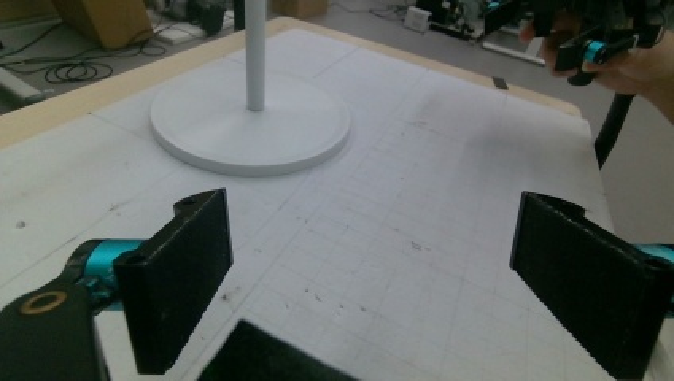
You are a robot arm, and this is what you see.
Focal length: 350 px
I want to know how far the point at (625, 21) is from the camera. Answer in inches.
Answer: 11.5 in from the camera.
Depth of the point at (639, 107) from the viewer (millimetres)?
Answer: About 2350 mm from the camera.
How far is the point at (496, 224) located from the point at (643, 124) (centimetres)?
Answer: Looks like 259.0 cm.
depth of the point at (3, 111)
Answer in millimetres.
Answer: 1272 mm, roughly.
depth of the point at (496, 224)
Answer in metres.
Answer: Roughly 0.306 m from the viewpoint.
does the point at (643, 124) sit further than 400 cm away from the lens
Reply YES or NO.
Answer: NO
